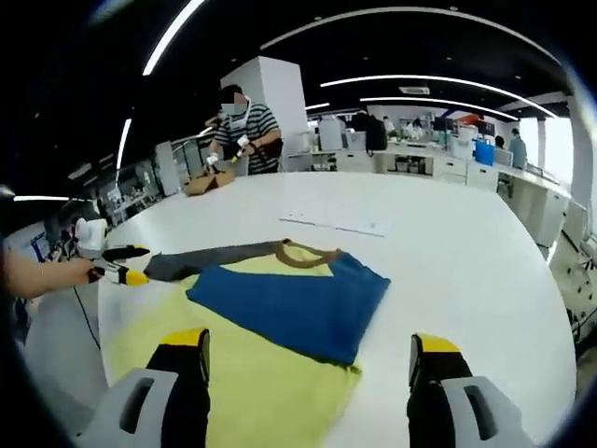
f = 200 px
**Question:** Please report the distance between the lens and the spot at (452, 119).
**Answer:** Roughly 332.2 cm.

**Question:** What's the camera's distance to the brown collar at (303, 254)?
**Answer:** Roughly 37.6 cm.

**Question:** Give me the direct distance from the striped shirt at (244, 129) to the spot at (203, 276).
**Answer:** Roughly 134.7 cm.

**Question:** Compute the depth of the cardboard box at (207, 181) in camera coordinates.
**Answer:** Roughly 114.9 cm.

